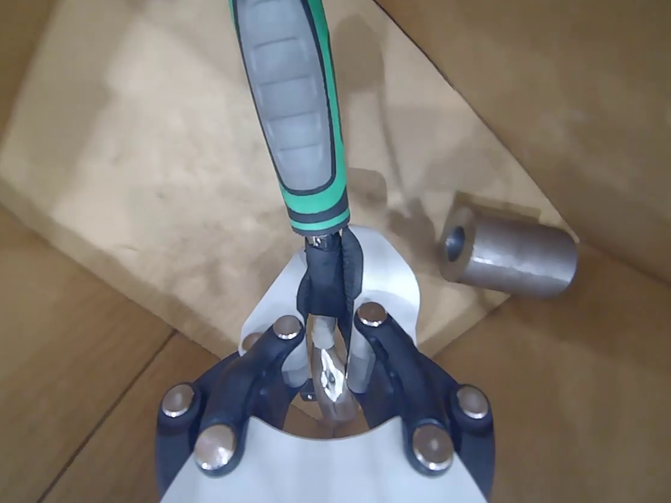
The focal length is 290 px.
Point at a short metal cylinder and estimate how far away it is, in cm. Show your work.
Location: (511, 261)
Endpoints: (499, 291), (516, 219)
Size in the image = sqrt((516 - 499)^2 + (291 - 219)^2) = 74 px
Actual size ≈ 3.5 cm
Depth = focal length * actual size / size in the image = 290 * 3.5 / 74 = 13.7 cm
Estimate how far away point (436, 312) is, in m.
0.19
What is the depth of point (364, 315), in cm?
8.5
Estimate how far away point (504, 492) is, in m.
0.12
